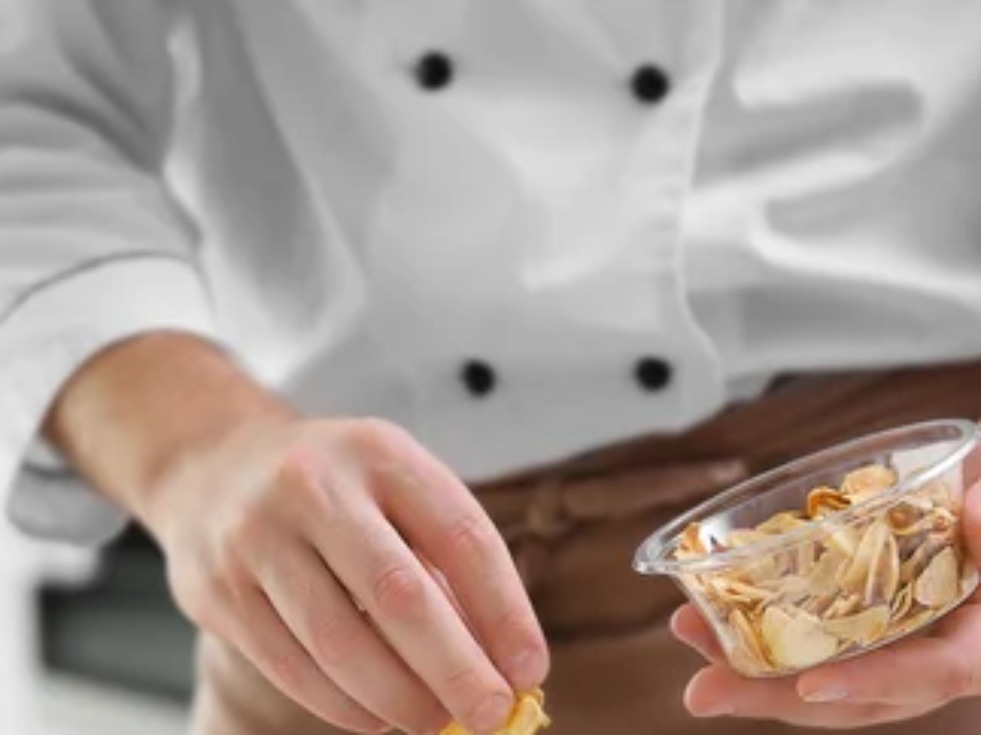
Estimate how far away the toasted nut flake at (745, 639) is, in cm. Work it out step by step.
Edge pixels: (738, 609), (751, 676)
Real size ~ 2.8 cm
Apparent size = sqrt((751 - 738)**2 + (676 - 609)**2) = 68 px
Focal length ~ 2320 px
Distance from the camera = focal length * real size / apparent size = 2320 * 2.8 / 68 = 95.5 cm
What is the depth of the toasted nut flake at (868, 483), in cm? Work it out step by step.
Edge pixels: (840, 492), (895, 471)
Real size ~ 2.4 cm
Apparent size = sqrt((895 - 840)**2 + (492 - 471)**2) = 59 px
Distance from the camera = focal length * real size / apparent size = 2320 * 2.4 / 59 = 94.4 cm
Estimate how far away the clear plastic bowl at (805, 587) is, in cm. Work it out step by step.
Edge pixels: (682, 589), (962, 496)
Real size ~ 11.9 cm
Apparent size = sqrt((962 - 682)**2 + (589 - 496)**2) = 295 px
Distance from the camera = focal length * real size / apparent size = 2320 * 11.9 / 295 = 93.6 cm
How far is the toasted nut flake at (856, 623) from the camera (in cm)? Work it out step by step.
Edge pixels: (825, 629), (890, 612)
Real size ~ 2.7 cm
Apparent size = sqrt((890 - 825)**2 + (629 - 612)**2) = 67 px
Distance from the camera = focal length * real size / apparent size = 2320 * 2.7 / 67 = 93.5 cm
